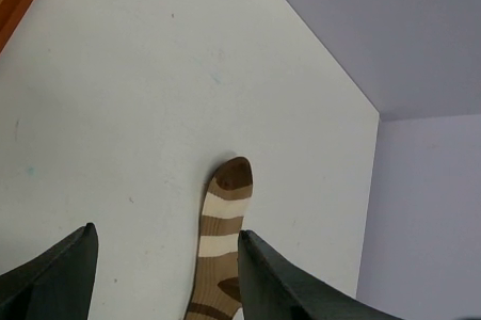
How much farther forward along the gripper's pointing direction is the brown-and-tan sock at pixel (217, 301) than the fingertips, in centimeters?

12.7

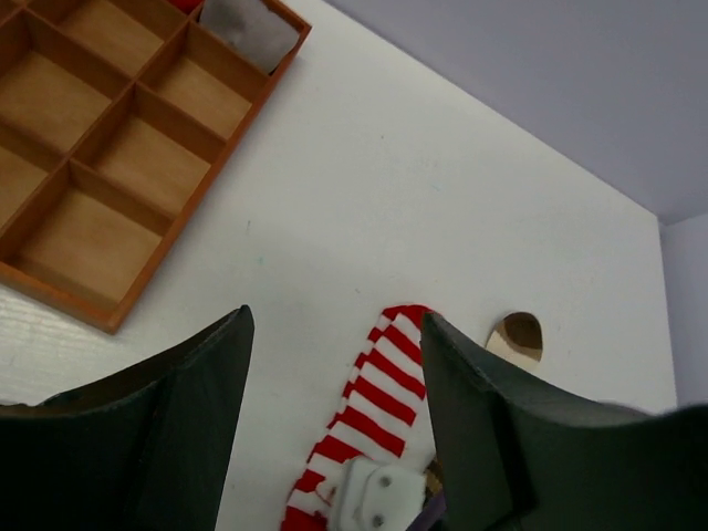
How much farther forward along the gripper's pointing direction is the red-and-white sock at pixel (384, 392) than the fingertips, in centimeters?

9.7

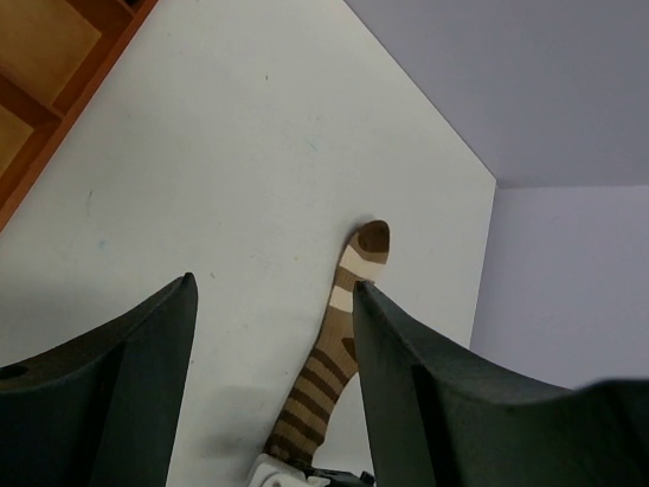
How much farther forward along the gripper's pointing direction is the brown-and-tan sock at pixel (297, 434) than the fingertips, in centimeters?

6.6

